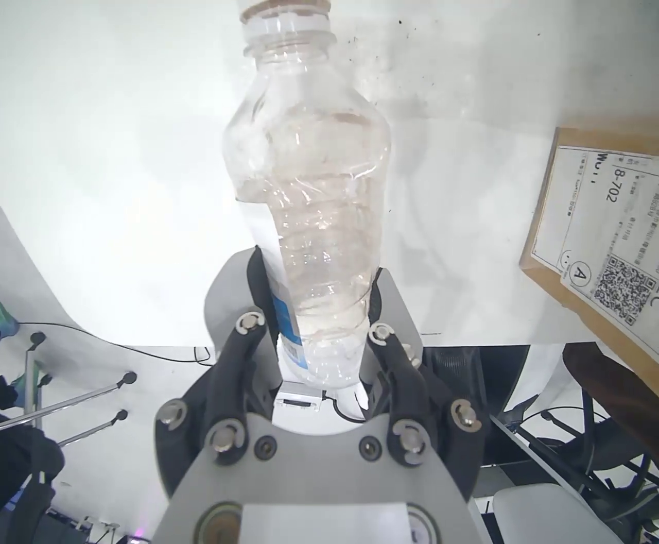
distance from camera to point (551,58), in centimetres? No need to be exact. Around 12 cm.
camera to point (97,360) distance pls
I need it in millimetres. About 1228 mm from the camera.
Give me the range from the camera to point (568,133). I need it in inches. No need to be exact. About 5 in.
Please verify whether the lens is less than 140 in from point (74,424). yes
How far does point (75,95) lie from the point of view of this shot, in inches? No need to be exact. Roughly 5 in.
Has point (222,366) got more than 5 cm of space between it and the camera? yes
